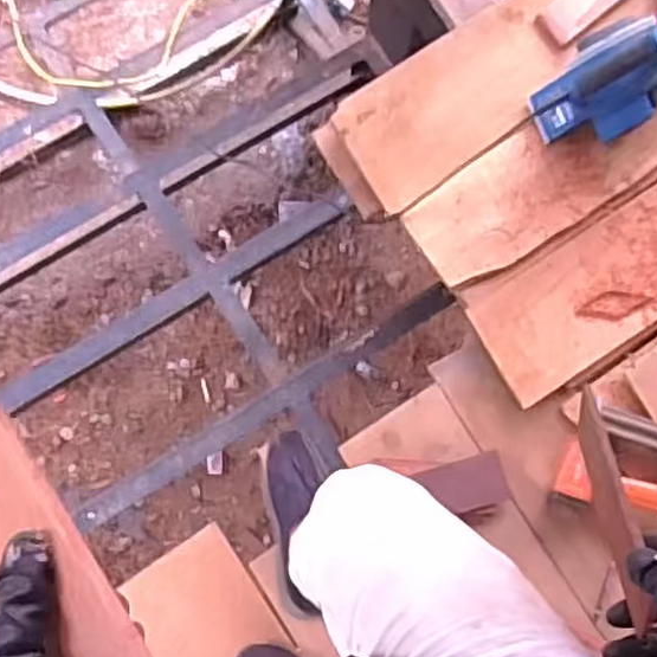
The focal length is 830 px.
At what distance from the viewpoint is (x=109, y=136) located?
6.396 ft

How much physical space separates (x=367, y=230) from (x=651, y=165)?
0.817 m

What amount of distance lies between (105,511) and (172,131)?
3.389ft

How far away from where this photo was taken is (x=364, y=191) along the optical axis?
1.358 m

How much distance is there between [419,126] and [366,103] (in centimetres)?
8.9

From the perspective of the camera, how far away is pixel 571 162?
1354 millimetres

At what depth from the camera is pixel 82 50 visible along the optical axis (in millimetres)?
2085

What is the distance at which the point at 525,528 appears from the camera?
1225 mm

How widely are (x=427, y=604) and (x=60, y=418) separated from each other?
1.491 meters

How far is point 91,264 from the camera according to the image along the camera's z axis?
1.978 m

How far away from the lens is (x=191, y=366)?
6.468 feet

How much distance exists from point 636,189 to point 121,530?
1.283 metres

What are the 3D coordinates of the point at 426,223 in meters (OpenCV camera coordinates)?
(0.153, -0.153, 1.317)

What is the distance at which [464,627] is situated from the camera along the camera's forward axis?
535mm

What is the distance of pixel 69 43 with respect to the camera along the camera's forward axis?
208.1 cm

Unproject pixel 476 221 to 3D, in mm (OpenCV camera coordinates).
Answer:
(231, -156, 1326)

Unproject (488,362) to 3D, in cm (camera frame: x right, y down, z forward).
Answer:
(24.8, 5.9, 128.6)

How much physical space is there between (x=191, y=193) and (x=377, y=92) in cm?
80.9
